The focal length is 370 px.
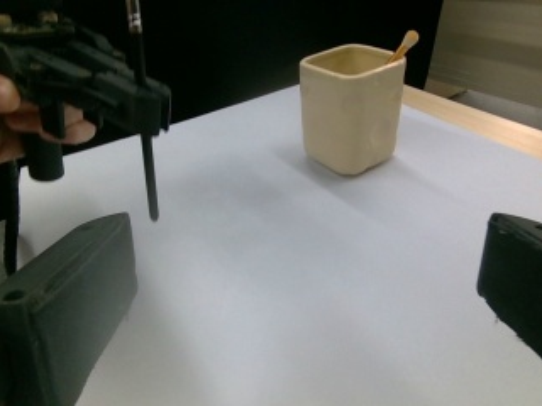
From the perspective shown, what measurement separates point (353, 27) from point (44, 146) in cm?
104.0

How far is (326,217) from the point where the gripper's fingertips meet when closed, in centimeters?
23.5

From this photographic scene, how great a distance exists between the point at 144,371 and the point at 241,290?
86 millimetres

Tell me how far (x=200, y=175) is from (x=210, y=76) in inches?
22.02

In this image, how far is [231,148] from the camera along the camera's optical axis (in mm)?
467

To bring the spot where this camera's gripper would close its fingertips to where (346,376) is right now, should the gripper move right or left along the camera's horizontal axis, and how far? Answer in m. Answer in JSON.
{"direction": "right", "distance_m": 0.036}

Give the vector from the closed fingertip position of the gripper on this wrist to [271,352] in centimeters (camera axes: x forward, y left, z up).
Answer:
(12.9, 0.9, -9.2)

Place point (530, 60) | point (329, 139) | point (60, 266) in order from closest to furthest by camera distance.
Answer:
point (60, 266), point (329, 139), point (530, 60)

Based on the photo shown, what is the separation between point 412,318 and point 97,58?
0.26 meters

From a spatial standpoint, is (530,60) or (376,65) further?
(530,60)

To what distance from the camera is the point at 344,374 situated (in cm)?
22.5

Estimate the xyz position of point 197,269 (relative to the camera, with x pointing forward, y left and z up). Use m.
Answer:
(0.307, 0.061, -0.056)

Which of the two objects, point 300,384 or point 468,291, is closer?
point 300,384

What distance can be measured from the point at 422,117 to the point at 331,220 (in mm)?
235

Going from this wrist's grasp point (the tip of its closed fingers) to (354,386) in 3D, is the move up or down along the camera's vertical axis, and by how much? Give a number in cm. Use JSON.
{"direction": "down", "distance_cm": 10.3}

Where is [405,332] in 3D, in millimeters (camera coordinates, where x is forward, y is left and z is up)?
(242, -89, -86)

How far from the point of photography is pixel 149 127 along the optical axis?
0.627ft

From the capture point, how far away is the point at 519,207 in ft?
1.06

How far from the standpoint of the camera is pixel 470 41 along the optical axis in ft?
4.70

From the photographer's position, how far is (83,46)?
22.9 cm

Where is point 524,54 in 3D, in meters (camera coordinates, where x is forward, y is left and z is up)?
(1.295, -0.905, 0.530)

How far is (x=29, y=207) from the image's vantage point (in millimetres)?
409

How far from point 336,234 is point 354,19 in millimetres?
964

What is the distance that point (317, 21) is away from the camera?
3.300ft

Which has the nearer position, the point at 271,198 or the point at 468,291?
the point at 468,291

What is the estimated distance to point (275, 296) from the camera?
0.909ft

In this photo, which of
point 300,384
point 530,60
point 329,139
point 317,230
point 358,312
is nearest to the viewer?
point 300,384
